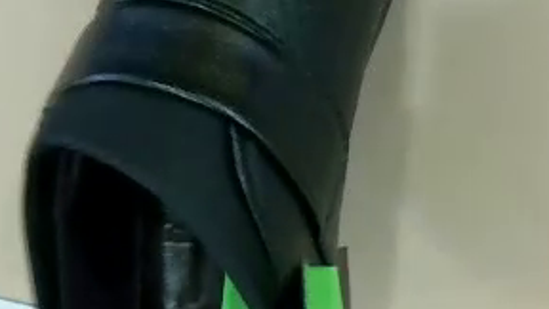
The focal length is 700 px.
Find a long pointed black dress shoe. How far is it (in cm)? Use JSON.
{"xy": [189, 149], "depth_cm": 13.2}
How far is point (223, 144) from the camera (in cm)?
13.5
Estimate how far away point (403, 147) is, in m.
0.246
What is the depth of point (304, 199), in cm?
14.6
